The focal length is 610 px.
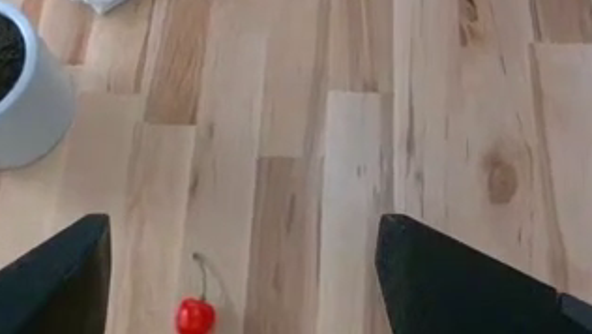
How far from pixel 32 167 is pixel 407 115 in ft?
0.86

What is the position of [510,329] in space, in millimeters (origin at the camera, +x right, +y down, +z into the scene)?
(24, 18, 75)

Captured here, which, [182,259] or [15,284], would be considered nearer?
[15,284]

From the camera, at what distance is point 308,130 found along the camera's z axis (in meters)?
0.42

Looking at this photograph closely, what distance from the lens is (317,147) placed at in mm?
413

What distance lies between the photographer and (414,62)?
434 millimetres

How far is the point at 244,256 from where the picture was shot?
389 millimetres

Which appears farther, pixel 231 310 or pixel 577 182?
pixel 577 182

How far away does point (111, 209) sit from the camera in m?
0.40

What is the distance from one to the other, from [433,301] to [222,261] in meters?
0.31

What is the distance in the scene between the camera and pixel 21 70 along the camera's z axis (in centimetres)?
35.6

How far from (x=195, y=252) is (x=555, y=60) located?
272 mm

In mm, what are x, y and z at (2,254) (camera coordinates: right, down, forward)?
(-198, 60, 387)

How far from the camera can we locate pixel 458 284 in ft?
0.28

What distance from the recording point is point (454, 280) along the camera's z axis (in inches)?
3.38

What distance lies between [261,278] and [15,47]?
21.3 centimetres

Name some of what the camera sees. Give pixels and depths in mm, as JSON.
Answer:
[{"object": "table", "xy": [497, 154], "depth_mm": 413}, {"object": "cherry", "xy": [195, 318], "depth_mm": 357}]

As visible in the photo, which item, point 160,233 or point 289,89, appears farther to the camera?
point 289,89
